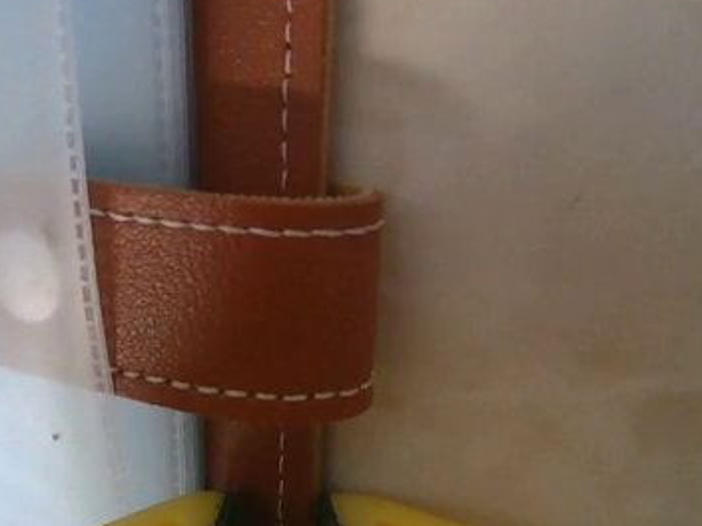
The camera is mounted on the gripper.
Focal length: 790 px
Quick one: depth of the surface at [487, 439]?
The surface at [487, 439] sits about 86 millimeters away.
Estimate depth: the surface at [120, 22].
It's about 70 millimeters away.
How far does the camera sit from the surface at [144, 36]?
Roughly 70 millimeters.
